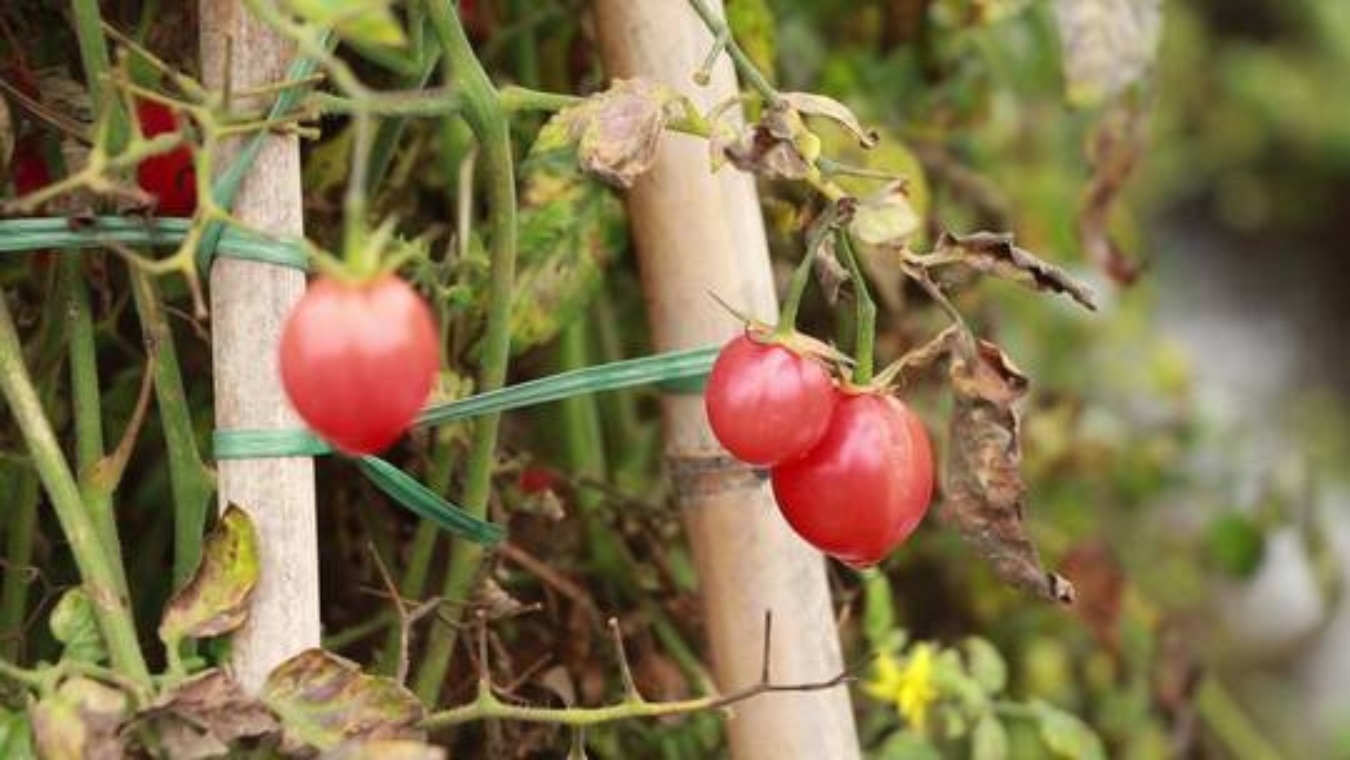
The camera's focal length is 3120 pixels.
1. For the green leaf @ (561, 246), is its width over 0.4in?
Yes
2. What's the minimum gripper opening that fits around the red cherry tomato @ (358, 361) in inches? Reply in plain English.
Probably around 1.0in.
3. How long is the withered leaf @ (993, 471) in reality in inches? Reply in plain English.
About 1.9in, I think.
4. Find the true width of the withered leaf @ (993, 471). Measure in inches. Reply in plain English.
About 0.6in, judging by the image.
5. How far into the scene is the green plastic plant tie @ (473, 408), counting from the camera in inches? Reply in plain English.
The camera is 23.7in from the green plastic plant tie @ (473, 408).
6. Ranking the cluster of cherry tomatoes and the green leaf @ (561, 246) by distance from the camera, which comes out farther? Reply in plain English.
The green leaf.
